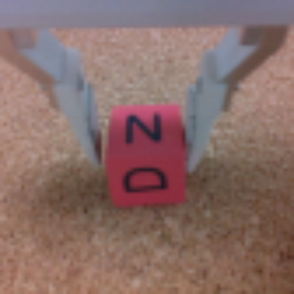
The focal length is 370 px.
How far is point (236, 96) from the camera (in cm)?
24.0
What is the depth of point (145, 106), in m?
0.18
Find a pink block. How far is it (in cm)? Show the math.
Pixel: (145, 152)
Opposite edges: (145, 106), (145, 204)
Size in pixels = 204 − 106 = 98 px
Actual size ≈ 4.8 cm
Distance from the camera = focal length × actual size ÷ size in pixels = 370 × 4.8 ÷ 98 = 18.1 cm
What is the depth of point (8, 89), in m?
0.26
